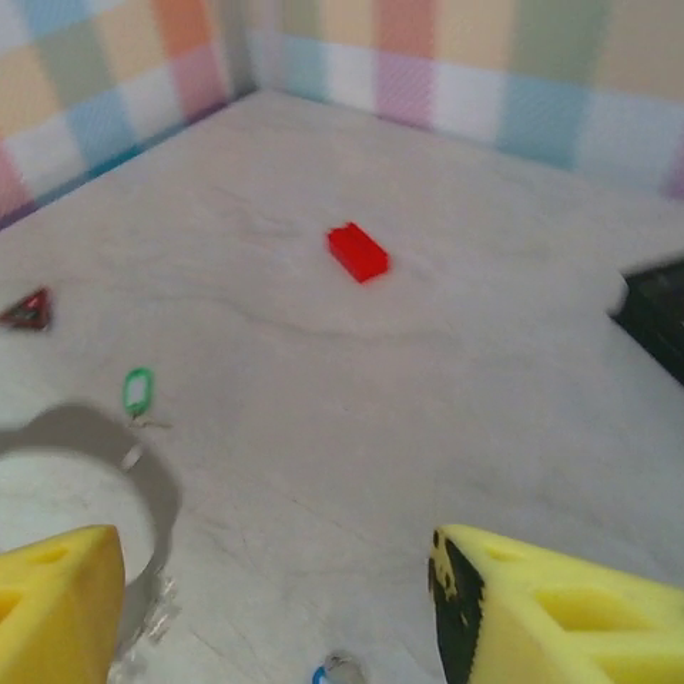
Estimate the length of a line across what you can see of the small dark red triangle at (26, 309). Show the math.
Actual size ~ 5.0 cm
Edges: (4, 309), (52, 309)
Size in pixels = 52 - 4 = 48 px
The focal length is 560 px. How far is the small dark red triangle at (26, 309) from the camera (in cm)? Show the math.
Depth = focal length * actual size / size in pixels = 560 * 5.0 / 48 = 58.3 cm
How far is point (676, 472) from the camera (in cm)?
33.6
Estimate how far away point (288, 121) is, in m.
0.759
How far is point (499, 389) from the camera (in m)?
0.400
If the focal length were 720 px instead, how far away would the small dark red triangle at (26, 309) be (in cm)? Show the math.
Depth = focal length * actual size / size in pixels = 720 * 5.0 / 48 = 75.0 cm
